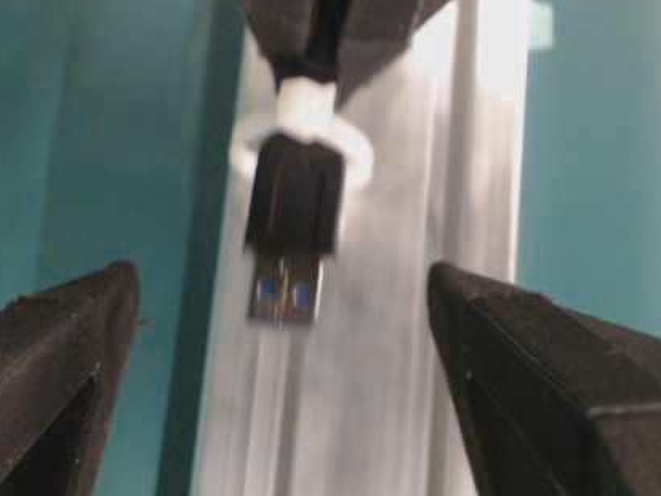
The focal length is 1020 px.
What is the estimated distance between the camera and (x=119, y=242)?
0.757ft

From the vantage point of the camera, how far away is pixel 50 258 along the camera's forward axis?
0.753 feet

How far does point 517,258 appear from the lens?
232mm

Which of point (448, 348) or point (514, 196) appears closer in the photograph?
point (448, 348)

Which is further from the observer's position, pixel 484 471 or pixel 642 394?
pixel 484 471

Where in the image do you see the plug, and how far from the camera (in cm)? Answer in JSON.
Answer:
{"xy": [290, 223], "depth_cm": 14.9}

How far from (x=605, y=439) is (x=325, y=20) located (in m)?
0.08

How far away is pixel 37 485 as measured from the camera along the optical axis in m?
0.12

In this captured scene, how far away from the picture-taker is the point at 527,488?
0.403ft

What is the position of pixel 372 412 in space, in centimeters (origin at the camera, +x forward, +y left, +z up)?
(20.7, -0.8, -3.3)

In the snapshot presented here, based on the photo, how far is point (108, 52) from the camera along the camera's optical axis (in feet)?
0.79

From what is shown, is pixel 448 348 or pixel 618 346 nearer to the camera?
pixel 618 346

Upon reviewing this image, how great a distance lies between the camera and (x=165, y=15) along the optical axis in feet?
0.80

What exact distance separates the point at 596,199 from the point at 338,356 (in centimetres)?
7.3

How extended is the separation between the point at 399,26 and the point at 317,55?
0.051 feet

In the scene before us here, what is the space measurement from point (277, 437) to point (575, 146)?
0.321ft

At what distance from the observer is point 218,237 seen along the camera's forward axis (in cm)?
23.1

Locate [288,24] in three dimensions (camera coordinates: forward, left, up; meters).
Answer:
(0.141, 0.006, 0.031)
